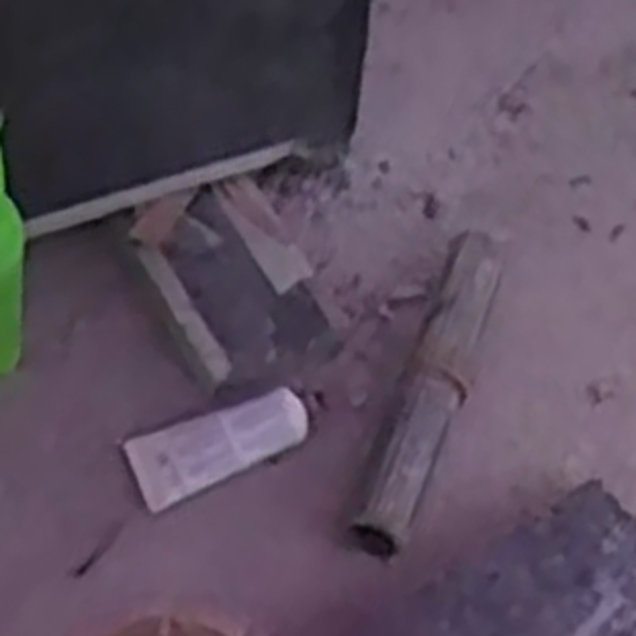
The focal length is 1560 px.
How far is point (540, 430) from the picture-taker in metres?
0.819

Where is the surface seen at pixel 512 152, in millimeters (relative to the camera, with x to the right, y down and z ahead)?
(117, -100, 947)

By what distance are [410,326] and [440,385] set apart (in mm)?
60

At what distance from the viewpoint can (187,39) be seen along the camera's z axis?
798mm

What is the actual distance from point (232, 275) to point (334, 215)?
0.281ft

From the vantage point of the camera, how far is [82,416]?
32.19 inches

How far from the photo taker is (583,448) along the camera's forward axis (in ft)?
2.687

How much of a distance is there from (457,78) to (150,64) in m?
0.248

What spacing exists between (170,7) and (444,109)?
0.240 meters

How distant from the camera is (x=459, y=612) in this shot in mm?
738

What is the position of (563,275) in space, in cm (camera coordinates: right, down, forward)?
(13.9, -2.5, 89.7)

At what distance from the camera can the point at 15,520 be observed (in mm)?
782

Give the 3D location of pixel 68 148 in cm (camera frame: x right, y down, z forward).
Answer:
(-12.9, -8.8, 80.1)

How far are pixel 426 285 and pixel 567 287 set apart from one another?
0.267 feet

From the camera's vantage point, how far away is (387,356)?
84.8cm

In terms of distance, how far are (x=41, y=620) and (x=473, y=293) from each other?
282mm

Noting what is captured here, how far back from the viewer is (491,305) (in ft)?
2.764

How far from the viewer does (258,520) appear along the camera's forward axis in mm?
792
